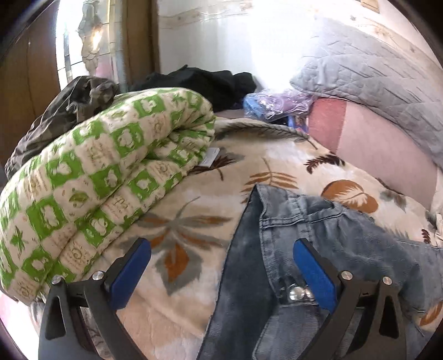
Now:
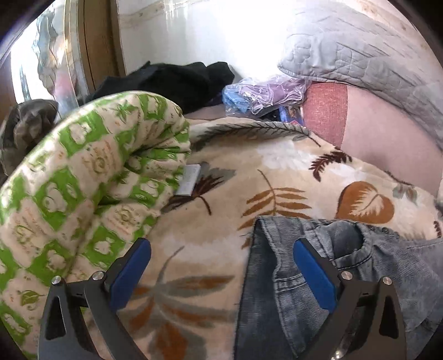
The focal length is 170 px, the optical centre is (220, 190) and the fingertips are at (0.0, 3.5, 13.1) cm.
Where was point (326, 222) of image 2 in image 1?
[306, 195]
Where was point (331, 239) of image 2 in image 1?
[307, 204]
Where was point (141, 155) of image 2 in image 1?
[179, 132]
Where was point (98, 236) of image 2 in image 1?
[141, 176]
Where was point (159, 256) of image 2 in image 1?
[180, 200]
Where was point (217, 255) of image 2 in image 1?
[222, 204]
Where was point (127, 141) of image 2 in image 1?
[176, 118]
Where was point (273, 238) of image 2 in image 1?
[263, 195]
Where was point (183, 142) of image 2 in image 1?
[209, 129]
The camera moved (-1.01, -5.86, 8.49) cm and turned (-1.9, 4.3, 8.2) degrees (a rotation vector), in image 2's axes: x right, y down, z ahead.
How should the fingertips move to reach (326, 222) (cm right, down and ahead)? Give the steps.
Match in image 1: (306, 195)
Lens distortion: too large to triangulate
Depth ≈ 18.2 cm
Right of the camera ≈ 13.3 cm
Down from the camera ≈ 4.0 cm
Offset = (right, down, depth) - fingertips = (13.3, 4.0, 18.2) - (0.0, 3.5, 13.1) = (13.3, 0.5, 5.1) cm
Between the fingers? no
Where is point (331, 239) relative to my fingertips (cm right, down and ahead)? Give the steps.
Match in image 1: (307, 204)
Lens distortion: too large to triangulate
Depth ≈ 15.2 cm
Right of the camera ≈ 12.2 cm
Down from the camera ≈ 5.4 cm
Offset = (right, down, depth) - fingertips = (12.2, 5.4, 15.2) - (0.0, 3.5, 13.1) = (12.2, 1.9, 2.1) cm
Between the fingers? no
